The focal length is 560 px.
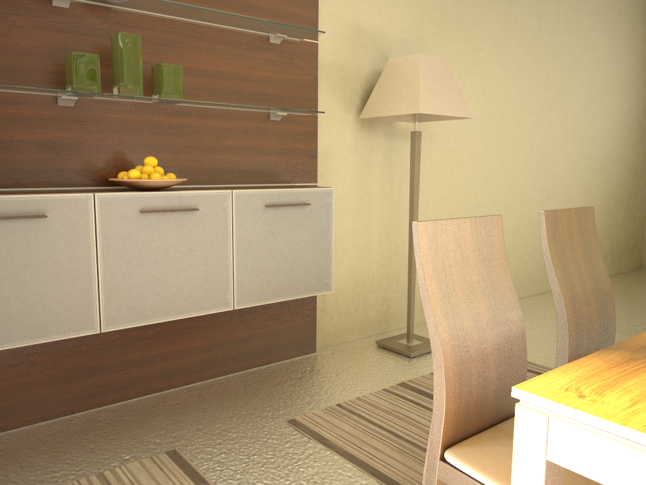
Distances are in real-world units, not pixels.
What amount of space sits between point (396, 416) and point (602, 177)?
13.7 feet

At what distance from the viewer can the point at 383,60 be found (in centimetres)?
360

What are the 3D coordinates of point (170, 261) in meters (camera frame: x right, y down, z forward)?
(-0.66, 0.08, 2.43)

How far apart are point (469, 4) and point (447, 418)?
354 cm

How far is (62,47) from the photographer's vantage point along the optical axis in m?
2.39

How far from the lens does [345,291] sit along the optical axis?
361cm

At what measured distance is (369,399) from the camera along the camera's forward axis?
2780 millimetres

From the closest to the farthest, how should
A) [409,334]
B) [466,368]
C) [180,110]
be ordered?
[466,368]
[180,110]
[409,334]

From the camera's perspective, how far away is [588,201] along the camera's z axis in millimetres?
5494

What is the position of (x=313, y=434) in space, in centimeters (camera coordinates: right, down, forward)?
(-4, 83, 241)

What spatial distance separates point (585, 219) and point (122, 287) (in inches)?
70.5

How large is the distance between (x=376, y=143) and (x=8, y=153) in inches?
84.0

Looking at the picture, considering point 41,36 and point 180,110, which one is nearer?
point 41,36

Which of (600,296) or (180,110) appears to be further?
(180,110)

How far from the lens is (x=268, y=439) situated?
2372 mm

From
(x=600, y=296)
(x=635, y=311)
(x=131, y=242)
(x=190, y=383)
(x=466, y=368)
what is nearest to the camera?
(x=466, y=368)

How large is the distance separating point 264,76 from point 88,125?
973 mm

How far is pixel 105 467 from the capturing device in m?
2.15

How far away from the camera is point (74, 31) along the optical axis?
2.41m

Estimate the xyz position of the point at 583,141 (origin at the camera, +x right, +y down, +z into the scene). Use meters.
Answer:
(2.47, -0.96, 5.30)

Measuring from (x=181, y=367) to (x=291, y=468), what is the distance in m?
1.00

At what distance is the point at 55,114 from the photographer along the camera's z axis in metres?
2.40

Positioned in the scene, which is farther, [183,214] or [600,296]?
[183,214]
